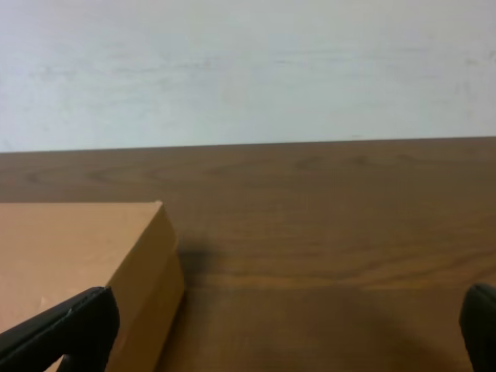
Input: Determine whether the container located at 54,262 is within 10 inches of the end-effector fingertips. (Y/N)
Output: Y
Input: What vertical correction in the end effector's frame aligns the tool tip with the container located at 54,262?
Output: down: 2.5 inches
